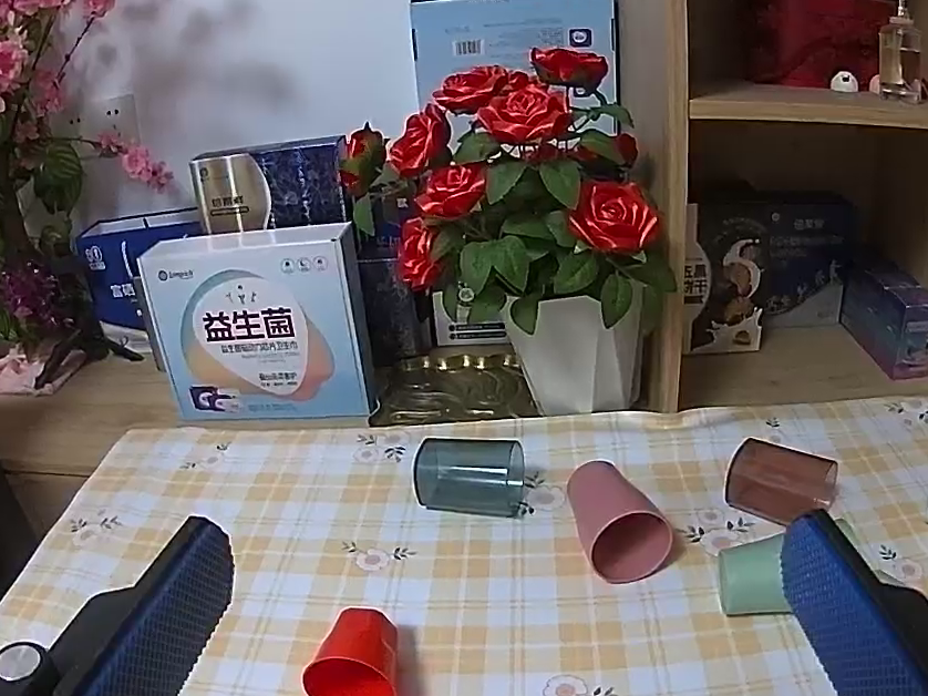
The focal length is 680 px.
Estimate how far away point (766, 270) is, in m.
0.895
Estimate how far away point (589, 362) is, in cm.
72.8
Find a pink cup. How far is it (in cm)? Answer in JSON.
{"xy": [627, 538], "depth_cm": 57.0}
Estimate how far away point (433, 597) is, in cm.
53.1
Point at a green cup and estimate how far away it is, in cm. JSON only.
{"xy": [750, 573], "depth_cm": 46.5}
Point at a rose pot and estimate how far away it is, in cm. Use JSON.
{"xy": [584, 368], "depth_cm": 73.3}
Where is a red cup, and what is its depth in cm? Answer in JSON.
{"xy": [350, 678], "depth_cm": 42.9}
